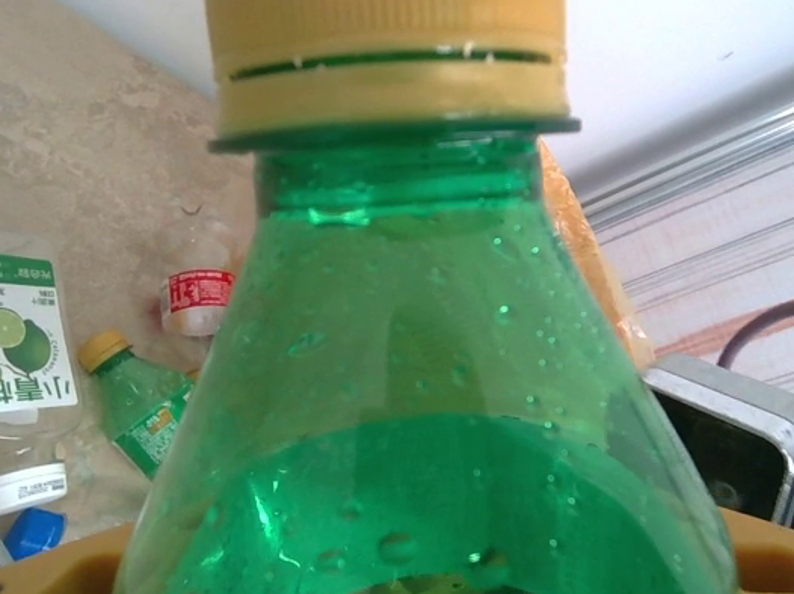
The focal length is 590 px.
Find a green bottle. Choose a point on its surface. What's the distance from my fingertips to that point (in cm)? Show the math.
Where the fingertips would meet: at (433, 513), depth ≈ 9.4 cm
Green bottle: at (144, 394), depth ≈ 38.3 cm
Forward = object depth − fingertip depth = 38.3 − 9.4 = 28.9 cm
Right of the fingertips ≈ -18.7 cm
Down from the fingertips ≈ 2.8 cm
Distance = √(forward² + right² + down²) = √(28.9² + (-18.7)² + 2.8²) = 34.5 cm
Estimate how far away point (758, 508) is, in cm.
13.6
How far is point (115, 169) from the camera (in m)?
0.488
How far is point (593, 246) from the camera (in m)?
0.595
